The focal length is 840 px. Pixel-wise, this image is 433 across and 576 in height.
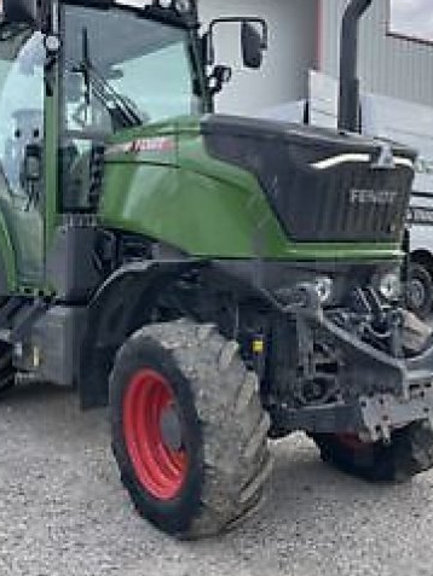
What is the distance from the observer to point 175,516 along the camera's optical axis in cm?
332

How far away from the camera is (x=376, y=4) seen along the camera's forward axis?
16335 millimetres

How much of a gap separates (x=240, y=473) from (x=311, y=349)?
1.88 ft

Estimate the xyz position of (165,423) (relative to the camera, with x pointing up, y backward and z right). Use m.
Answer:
(-0.56, -3.48, -0.21)

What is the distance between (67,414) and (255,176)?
7.97ft

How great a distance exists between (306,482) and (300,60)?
13223mm

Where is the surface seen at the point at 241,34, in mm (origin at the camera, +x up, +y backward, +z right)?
(1454, -4765, 141)

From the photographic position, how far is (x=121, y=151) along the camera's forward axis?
4.03 metres

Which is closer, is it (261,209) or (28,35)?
(261,209)

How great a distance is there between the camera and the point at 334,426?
133 inches

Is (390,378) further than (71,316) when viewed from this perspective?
No

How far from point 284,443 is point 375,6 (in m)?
13.5

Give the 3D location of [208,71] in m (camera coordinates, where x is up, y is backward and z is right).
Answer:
(1.29, -4.97, -0.05)

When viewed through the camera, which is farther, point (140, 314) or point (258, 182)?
point (140, 314)

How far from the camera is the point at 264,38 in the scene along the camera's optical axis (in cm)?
466

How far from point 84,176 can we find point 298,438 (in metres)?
1.92

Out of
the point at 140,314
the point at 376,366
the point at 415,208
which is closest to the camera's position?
the point at 376,366

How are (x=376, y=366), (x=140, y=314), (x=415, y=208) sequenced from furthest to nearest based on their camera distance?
(x=415, y=208) > (x=140, y=314) > (x=376, y=366)

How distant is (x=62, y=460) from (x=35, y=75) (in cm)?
211

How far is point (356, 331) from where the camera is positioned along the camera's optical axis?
11.8 ft

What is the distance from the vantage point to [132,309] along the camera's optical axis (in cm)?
402

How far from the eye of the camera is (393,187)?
150 inches

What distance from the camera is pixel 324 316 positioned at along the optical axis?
341cm
